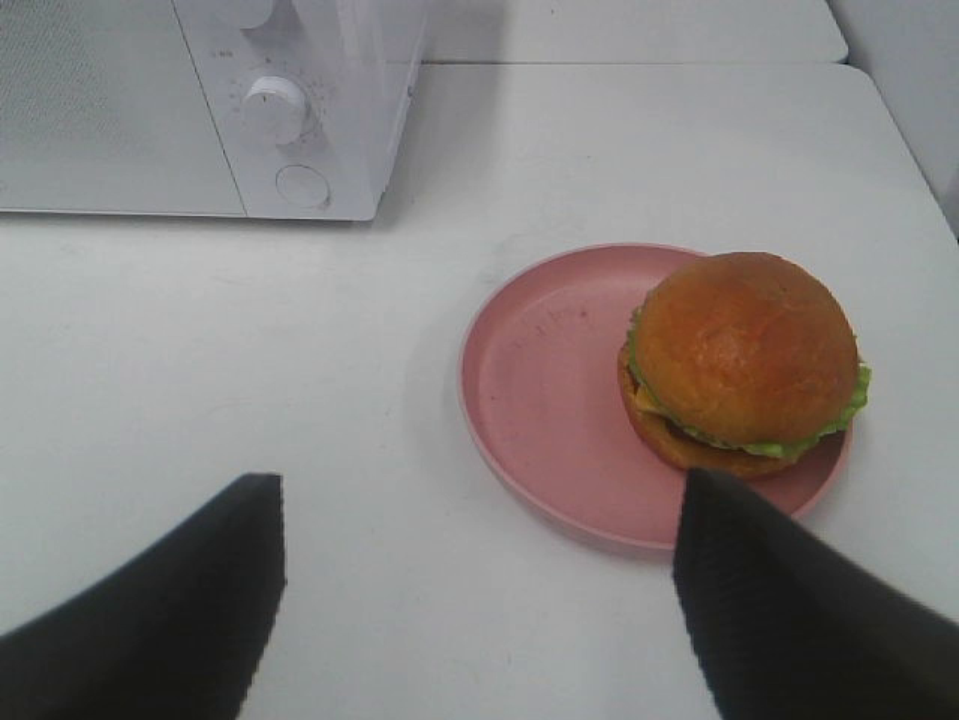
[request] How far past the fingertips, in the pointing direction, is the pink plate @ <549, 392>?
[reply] 29.6 centimeters
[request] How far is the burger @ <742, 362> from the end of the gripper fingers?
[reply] 24.2 centimeters
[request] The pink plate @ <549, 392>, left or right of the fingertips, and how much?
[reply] right 4.7 centimeters
